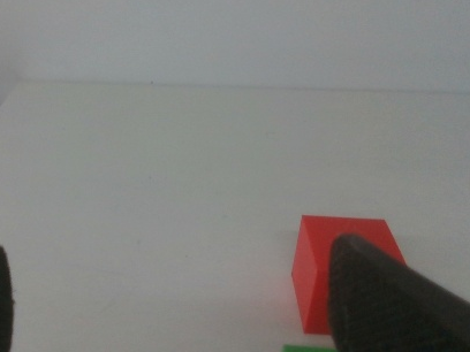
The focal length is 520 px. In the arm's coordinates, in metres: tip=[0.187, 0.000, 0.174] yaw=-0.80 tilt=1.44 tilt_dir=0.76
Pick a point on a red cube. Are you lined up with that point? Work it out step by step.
Red cube: at (316, 266)
Spot straight below the gripper: below the picture
Offset right in the picture: about 0.093 m
Offset up in the picture: about 0.144 m
Picture right, in the arm's axes = (cos(yaw), sin(yaw)) = (cos(-0.80), sin(-0.80)) = (0.697, -0.717)
Picture up, in the arm's axes = (-sin(yaw), cos(yaw)) = (0.717, 0.697)
Move = offset right * picture right + offset up * picture up = 0.093 * (0.697, -0.717) + 0.144 * (0.717, 0.697) = (0.168, 0.034) m
Goal = tip + move = (0.187, 0.000) + (0.168, 0.034) = (0.355, 0.034) m
Distance to move = sqrt(0.168^2 + 0.034^2) = 0.171 m
Lined up (within 0.02 m)? 0.171 >= 0.02, so no
